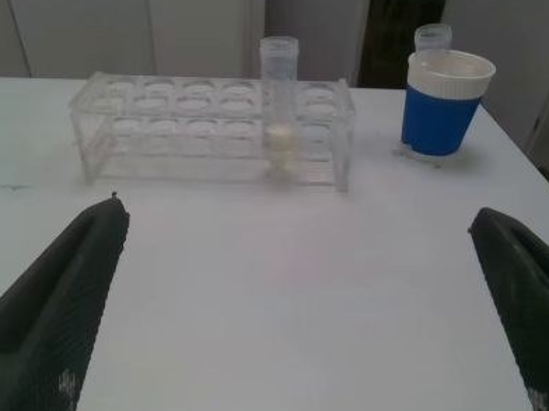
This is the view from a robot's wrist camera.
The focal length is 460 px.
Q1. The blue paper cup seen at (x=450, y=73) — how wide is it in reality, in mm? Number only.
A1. 61

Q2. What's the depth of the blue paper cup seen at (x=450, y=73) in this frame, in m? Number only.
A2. 0.430

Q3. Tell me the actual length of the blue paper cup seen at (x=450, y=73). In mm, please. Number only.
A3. 100

